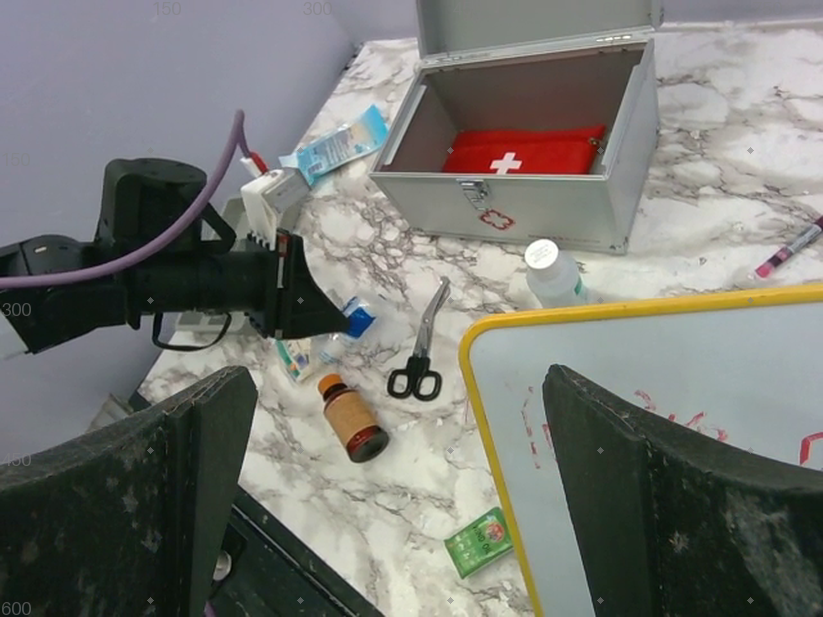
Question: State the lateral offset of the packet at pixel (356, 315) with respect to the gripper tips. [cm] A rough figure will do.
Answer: left: 6 centimetres

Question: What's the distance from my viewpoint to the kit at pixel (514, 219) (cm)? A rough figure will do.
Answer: 51 centimetres

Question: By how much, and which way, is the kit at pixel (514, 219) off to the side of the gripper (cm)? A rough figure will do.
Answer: right: 11 centimetres

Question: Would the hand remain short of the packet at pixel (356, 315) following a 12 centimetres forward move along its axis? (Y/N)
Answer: Y

